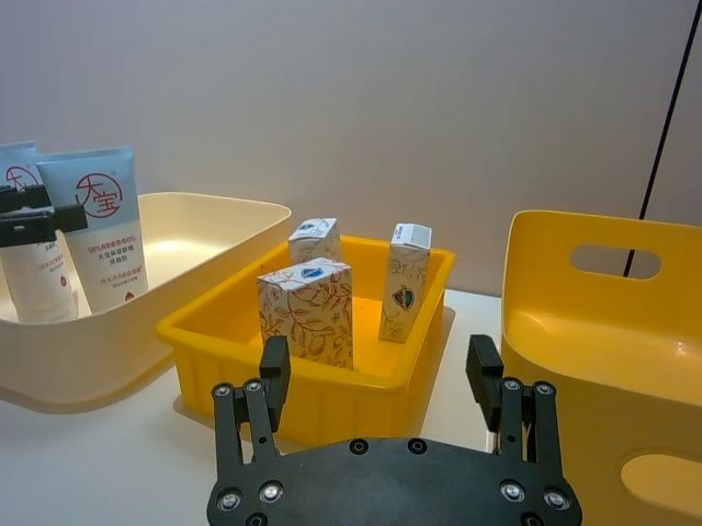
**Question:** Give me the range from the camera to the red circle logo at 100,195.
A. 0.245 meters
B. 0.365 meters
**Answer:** B.

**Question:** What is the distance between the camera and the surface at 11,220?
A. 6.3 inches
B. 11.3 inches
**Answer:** B.

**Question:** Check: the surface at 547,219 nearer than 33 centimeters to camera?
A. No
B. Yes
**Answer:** A.

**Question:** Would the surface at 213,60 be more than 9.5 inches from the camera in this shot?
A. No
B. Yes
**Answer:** B.

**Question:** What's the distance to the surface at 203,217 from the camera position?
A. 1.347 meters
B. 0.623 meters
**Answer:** B.

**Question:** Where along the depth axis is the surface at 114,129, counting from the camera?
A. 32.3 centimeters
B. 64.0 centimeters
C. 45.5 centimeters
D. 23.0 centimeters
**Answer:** B.

